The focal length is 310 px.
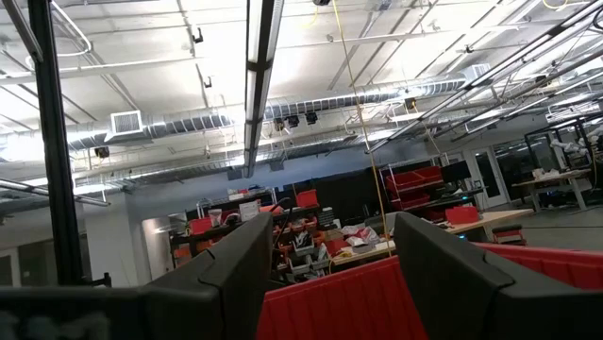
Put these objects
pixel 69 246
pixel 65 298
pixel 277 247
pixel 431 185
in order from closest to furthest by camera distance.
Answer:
1. pixel 65 298
2. pixel 69 246
3. pixel 277 247
4. pixel 431 185

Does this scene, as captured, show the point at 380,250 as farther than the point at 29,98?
No

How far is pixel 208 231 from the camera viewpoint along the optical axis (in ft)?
7.86

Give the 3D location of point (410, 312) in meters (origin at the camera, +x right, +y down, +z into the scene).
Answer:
(0.177, 0.230, 0.490)

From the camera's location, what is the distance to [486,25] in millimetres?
3759

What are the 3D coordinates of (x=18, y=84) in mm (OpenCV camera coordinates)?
(-2805, -845, 3020)

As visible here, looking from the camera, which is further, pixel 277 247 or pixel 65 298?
pixel 277 247

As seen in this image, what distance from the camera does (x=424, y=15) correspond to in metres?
3.36

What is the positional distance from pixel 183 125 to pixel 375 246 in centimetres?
297.1

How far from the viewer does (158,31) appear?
282.7 centimetres

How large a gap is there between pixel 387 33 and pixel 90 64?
126.52 inches

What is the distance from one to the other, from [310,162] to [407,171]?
5.417ft

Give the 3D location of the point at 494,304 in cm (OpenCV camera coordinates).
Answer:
(3.7, 2.6, 5.7)

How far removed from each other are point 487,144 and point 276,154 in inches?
150.69

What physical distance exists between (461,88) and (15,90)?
5.47 metres

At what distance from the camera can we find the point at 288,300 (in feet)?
1.57

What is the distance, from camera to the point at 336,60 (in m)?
3.89

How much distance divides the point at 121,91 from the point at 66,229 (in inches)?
134.99

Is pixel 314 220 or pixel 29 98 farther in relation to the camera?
pixel 29 98

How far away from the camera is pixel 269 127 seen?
503.3 cm

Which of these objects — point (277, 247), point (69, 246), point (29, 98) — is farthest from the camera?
point (29, 98)

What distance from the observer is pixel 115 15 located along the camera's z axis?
8.440 feet

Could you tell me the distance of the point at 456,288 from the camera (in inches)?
2.75
